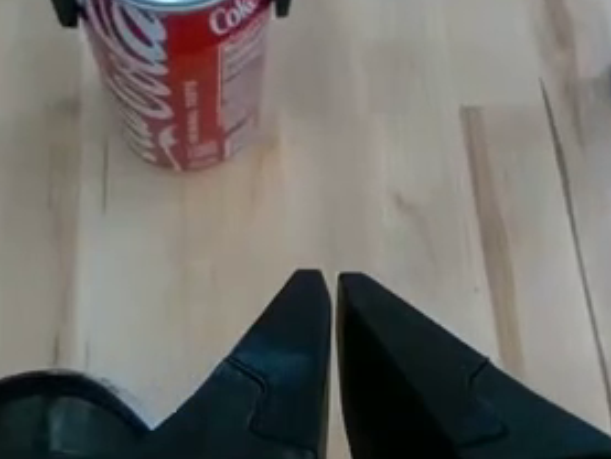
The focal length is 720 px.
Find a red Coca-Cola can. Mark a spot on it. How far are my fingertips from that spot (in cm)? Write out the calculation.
Where the fingertips would meet: pixel (345, 307), depth ≈ 10.9 cm
Red Coca-Cola can: pixel (177, 5), depth ≈ 20.7 cm
Ahead = object depth − fingertip depth = 20.7 − 10.9 = 9.8 cm
Right of the fingertips ≈ -3.9 cm
Down from the fingertips ≈ -7.1 cm
Straight-line distance = √(ahead² + right² + down²) = √(9.8² + (-3.9)² + (-7.1)²) = 12.7 cm
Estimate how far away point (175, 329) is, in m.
0.296
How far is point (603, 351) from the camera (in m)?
0.308
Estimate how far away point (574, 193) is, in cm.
33.3
